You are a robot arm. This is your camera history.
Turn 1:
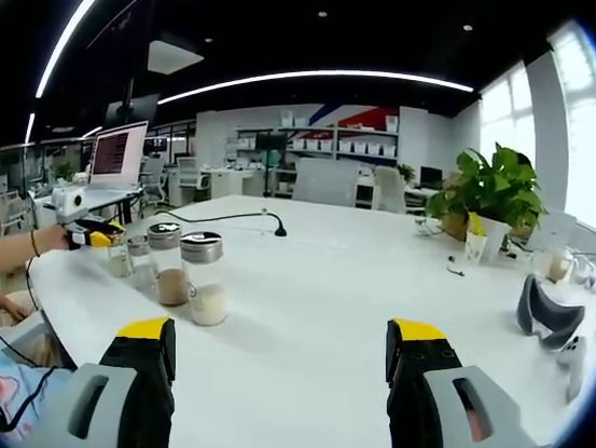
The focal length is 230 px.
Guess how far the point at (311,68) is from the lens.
10.4 ft from the camera.
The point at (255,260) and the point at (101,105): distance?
Around 16.7 ft, point to point.
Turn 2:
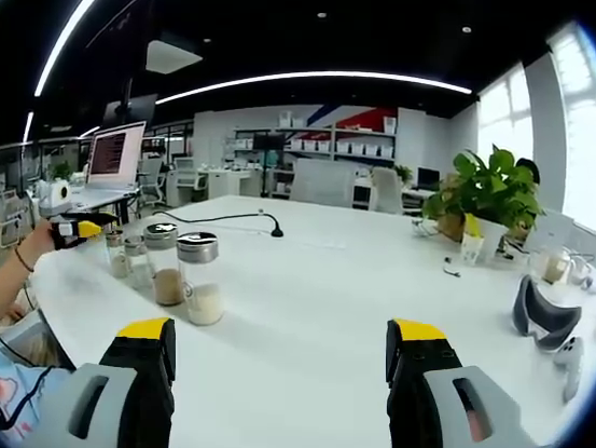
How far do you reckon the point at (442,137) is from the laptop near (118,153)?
Best guess: 18.5 ft.
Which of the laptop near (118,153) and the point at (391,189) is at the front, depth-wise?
Pretty sure it's the laptop near (118,153).
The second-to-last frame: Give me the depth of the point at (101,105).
Somewhere near 9.2 ft.
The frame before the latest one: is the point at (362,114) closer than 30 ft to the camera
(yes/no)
Yes.
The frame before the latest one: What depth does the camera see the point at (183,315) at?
About 0.9 ft from the camera.
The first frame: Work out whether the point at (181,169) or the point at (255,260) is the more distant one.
I'd go with the point at (181,169).
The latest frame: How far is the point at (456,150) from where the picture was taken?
Maybe 12.6 ft.
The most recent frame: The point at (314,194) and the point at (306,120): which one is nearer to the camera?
Pretty sure it's the point at (314,194).
